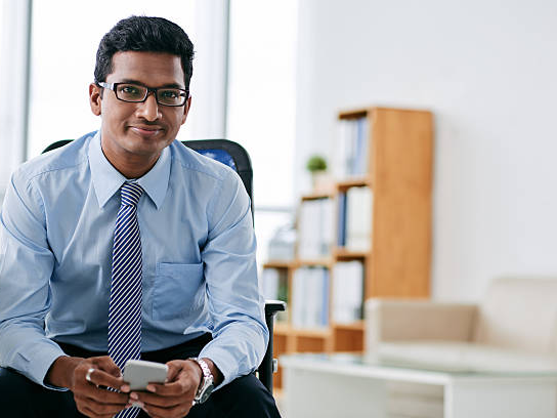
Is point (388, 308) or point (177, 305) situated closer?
point (177, 305)

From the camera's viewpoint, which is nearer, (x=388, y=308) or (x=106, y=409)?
(x=106, y=409)

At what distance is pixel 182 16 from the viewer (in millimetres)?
5884

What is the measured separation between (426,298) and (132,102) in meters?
3.54

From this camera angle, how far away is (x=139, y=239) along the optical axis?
1830mm

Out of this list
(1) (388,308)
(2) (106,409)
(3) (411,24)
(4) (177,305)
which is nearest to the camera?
(2) (106,409)

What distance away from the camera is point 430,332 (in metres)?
4.50

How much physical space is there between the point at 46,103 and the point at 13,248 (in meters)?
3.86

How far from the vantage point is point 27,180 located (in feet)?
6.07

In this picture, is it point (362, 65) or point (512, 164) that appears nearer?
point (512, 164)

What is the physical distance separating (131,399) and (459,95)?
375 centimetres

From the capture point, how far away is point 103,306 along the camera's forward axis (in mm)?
1856

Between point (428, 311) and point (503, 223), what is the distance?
64 cm

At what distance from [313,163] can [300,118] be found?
568mm

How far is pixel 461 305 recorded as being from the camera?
15.0 feet

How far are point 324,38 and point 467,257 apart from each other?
182 centimetres

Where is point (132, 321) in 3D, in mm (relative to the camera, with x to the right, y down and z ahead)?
(-271, 208, 1789)

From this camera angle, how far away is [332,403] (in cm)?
397

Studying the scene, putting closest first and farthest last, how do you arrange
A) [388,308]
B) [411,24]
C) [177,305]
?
[177,305], [388,308], [411,24]

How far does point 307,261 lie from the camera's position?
5.39 m

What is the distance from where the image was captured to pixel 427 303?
14.7 ft

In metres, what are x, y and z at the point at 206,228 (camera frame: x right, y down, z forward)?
(-0.14, 0.04, 1.91)

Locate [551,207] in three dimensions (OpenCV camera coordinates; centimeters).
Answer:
(127, -1, 451)
